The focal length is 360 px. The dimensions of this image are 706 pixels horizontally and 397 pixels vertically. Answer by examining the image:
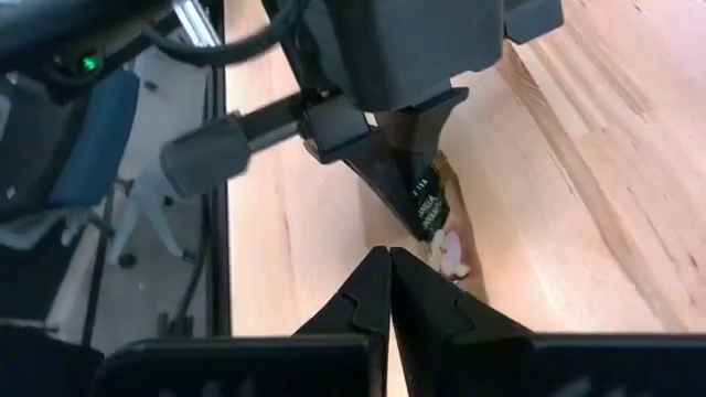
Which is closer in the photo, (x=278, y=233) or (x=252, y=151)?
(x=252, y=151)

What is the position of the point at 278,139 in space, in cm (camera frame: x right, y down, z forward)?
(-3.6, -2.6, 15.6)

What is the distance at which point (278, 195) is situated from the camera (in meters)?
0.254

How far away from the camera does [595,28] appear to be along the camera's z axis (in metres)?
0.202

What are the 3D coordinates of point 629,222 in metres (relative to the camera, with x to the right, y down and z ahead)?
(0.121, 0.010, 0.159)

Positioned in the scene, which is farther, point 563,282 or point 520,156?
point 520,156

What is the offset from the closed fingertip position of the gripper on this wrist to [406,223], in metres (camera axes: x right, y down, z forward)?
(0.014, -0.006, 0.080)

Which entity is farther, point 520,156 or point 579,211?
point 520,156

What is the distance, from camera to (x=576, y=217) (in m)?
0.169

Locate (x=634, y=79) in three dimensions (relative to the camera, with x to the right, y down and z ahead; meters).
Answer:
(0.142, -0.062, 0.182)

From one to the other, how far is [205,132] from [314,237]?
0.108 meters

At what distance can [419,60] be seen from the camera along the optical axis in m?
0.093

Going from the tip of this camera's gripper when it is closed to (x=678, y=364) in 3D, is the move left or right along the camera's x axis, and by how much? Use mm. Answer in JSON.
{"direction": "right", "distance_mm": 21}

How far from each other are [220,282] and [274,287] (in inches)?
1.73

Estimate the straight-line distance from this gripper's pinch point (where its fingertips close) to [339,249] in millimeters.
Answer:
110

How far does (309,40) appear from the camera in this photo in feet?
0.421

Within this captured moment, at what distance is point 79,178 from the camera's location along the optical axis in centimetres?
101.8

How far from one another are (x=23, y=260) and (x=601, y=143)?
1944 mm

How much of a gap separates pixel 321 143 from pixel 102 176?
117.6 centimetres

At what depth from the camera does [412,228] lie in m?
0.191

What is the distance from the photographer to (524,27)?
0.500ft

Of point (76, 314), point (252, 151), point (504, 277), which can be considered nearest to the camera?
point (252, 151)

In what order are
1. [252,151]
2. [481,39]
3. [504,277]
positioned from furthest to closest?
[504,277] → [252,151] → [481,39]

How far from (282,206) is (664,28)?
242 millimetres

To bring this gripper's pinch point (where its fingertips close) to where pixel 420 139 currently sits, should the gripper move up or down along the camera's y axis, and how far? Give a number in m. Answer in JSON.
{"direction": "up", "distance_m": 0.047}

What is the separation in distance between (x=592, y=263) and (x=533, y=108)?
0.090m

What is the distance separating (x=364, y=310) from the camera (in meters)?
0.066
